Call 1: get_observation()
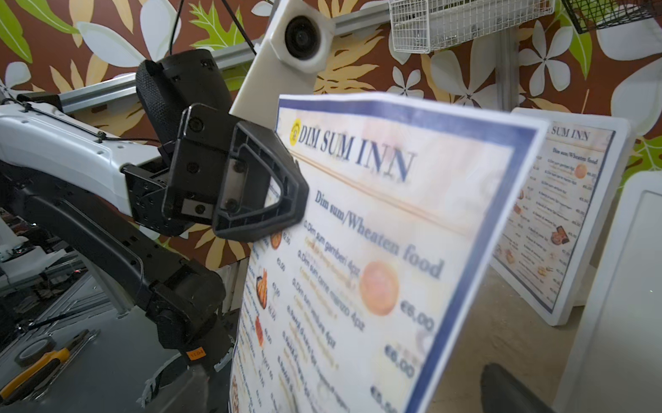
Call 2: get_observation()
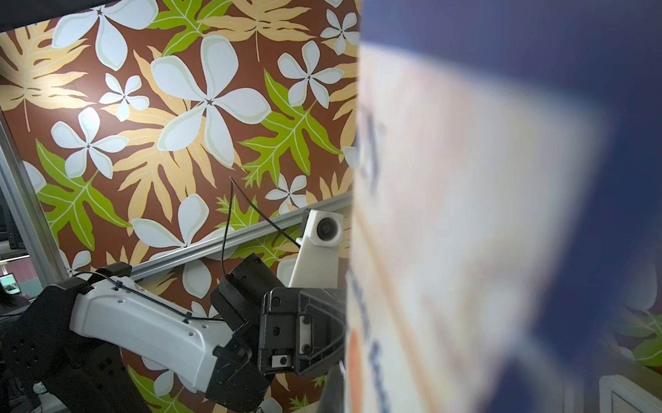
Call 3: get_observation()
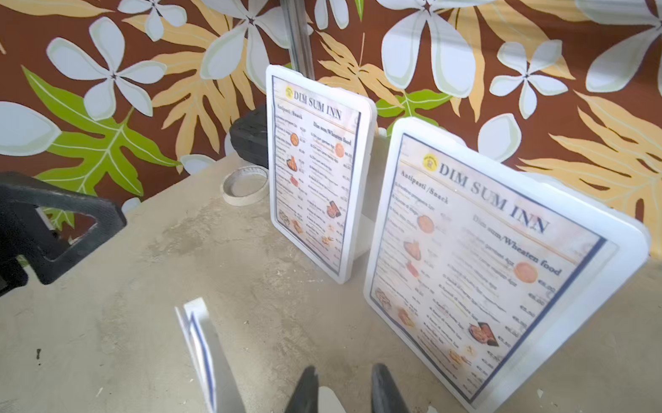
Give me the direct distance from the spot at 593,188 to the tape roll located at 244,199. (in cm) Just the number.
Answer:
53.4
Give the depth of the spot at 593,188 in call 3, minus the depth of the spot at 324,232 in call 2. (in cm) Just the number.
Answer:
10.5
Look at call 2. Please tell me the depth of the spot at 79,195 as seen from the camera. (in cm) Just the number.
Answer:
64.8
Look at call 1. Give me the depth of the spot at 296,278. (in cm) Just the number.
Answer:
12.2
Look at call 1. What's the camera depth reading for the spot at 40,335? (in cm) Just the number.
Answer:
67.1
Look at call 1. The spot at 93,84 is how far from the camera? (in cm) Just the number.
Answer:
55.5
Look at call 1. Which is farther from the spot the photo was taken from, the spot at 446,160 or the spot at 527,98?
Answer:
spot at 527,98
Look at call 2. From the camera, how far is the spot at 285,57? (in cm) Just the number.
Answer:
67.9
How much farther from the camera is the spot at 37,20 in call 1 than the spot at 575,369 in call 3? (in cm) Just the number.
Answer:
24.0
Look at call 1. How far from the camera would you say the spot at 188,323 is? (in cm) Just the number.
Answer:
36.6
